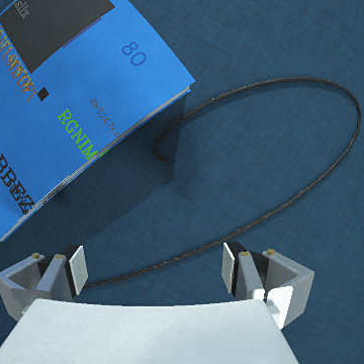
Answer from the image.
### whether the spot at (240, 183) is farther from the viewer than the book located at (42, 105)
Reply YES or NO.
YES

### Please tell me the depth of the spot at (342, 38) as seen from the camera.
The spot at (342, 38) sits about 174 mm away.

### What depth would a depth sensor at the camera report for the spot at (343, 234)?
It's roughly 208 mm from the lens.

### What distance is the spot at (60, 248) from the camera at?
Looks like 193 mm.

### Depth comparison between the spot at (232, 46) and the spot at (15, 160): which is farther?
The farther one is the spot at (232, 46).

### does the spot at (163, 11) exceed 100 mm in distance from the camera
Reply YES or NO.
YES

